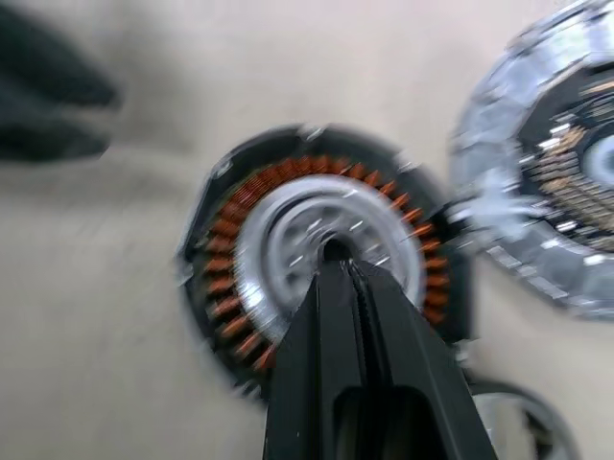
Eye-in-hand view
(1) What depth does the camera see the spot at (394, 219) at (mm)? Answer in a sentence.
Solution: The estimated depth of the spot at (394, 219) from the camera is 129 millimetres.
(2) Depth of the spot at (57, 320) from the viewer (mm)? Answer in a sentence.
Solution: The camera is separated from the spot at (57, 320) by 110 millimetres.
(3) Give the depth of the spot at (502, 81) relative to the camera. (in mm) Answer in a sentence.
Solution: Along the camera's viewing axis, the spot at (502, 81) is 119 millimetres out.
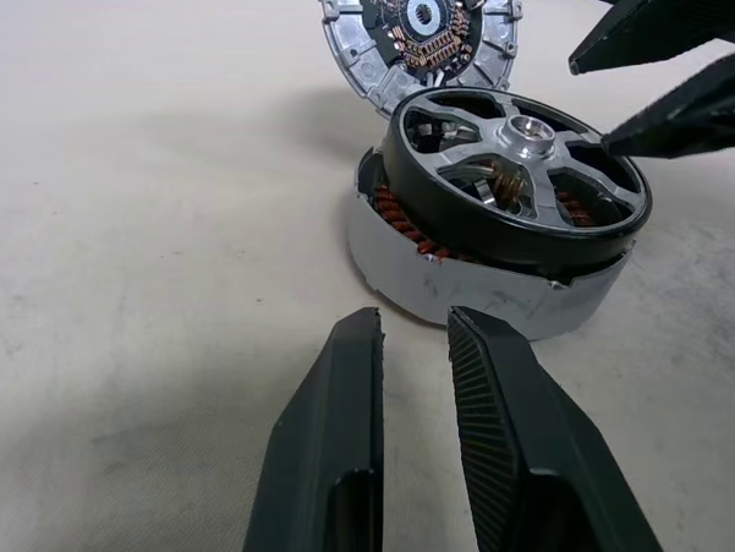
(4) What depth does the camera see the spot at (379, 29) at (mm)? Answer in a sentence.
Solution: The estimated depth of the spot at (379, 29) from the camera is 181 millimetres.
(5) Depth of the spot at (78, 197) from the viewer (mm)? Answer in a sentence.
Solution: The camera is separated from the spot at (78, 197) by 177 millimetres.
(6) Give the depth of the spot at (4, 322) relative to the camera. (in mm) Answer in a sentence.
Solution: Along the camera's viewing axis, the spot at (4, 322) is 130 millimetres out.
